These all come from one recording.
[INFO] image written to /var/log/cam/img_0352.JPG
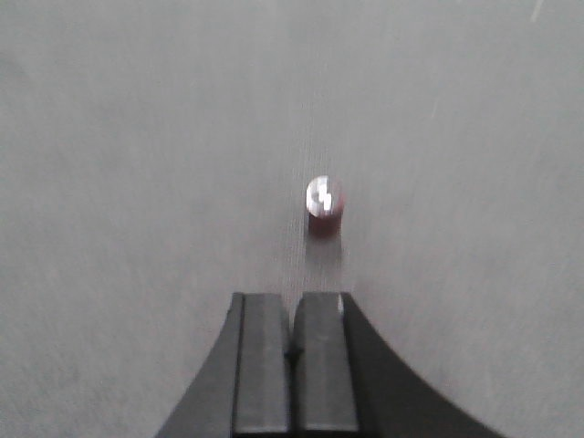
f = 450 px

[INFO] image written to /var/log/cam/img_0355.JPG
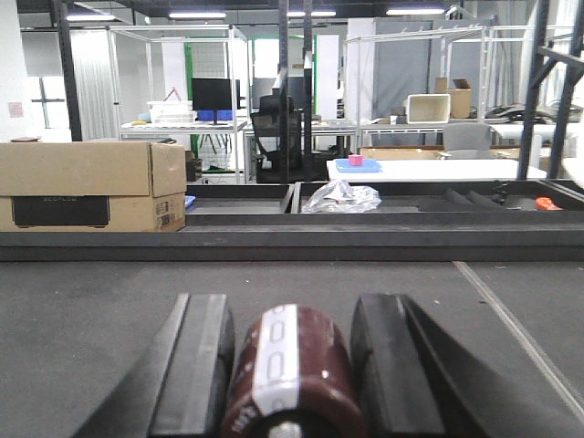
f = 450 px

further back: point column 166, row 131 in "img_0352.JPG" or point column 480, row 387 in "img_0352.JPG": point column 166, row 131 in "img_0352.JPG"
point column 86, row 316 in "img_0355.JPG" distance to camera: 83.9 centimetres
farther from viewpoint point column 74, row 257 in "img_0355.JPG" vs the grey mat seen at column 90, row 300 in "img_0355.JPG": point column 74, row 257 in "img_0355.JPG"
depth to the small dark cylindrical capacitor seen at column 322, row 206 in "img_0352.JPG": 35.6 centimetres
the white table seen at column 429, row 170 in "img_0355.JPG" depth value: 220.7 centimetres
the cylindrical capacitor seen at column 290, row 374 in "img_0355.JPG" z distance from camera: 8.3 centimetres
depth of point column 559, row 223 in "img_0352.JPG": 38.9 centimetres
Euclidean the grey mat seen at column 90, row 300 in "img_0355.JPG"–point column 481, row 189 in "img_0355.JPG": 158.0 centimetres
